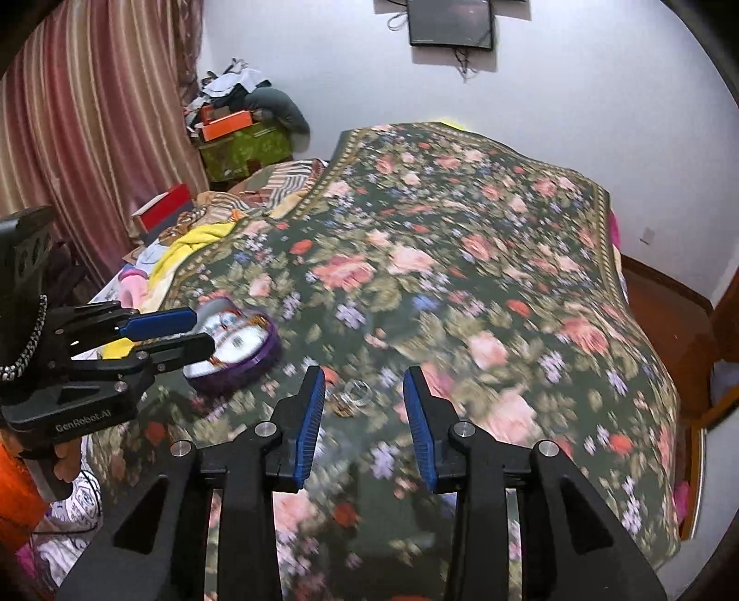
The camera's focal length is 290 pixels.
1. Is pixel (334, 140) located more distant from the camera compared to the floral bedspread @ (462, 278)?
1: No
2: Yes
2
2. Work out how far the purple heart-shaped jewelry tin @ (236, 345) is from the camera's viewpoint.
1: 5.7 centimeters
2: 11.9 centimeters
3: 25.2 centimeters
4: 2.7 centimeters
3
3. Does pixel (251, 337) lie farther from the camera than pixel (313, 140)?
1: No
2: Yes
1
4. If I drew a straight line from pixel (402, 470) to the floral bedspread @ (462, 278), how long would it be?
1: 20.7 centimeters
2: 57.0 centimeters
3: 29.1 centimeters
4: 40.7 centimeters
1
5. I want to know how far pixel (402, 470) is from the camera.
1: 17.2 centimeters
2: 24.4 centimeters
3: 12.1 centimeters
1
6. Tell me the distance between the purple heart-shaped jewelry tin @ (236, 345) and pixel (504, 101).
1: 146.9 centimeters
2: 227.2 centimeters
1
